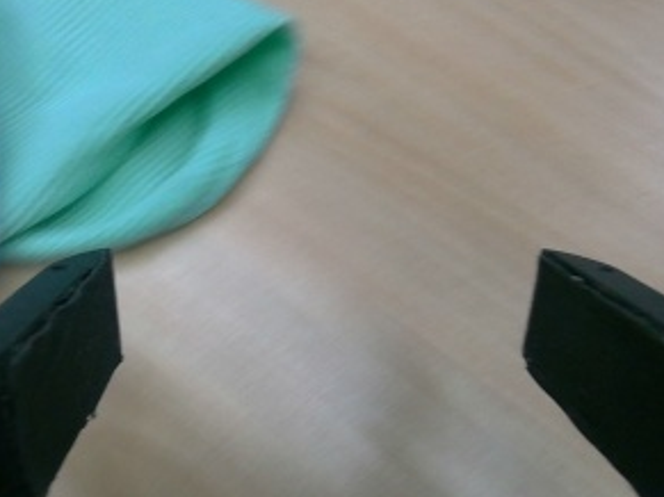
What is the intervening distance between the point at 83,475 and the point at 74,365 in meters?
0.05

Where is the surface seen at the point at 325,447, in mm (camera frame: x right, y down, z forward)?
(-2, 48, 121)

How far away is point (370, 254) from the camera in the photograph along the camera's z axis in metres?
0.14

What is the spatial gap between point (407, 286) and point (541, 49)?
11.2 centimetres

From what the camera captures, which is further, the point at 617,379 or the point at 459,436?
the point at 459,436

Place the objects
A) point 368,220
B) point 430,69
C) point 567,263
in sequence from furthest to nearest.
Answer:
point 430,69 > point 368,220 > point 567,263

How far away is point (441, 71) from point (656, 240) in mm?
87

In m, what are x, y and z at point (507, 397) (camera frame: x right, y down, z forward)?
(0.045, 0.039, 0.135)

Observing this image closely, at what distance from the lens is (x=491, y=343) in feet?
0.46

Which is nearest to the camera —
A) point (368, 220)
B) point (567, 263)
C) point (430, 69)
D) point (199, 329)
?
point (567, 263)

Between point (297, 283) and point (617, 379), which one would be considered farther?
point (297, 283)

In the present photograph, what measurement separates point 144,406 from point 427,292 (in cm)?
8.1

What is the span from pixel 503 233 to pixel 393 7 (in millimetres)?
95

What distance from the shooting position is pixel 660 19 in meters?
0.21

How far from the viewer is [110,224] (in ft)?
0.42

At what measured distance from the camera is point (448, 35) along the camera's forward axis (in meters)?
0.18

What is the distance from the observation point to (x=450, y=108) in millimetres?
171

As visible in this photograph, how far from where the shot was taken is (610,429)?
0.08 metres

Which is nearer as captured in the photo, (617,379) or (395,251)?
(617,379)

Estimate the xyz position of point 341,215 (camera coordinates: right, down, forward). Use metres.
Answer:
(0.002, -0.010, 0.147)

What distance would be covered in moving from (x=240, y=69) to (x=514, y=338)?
112mm

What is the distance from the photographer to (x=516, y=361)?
139 millimetres

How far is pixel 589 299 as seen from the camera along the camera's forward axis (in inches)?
3.11
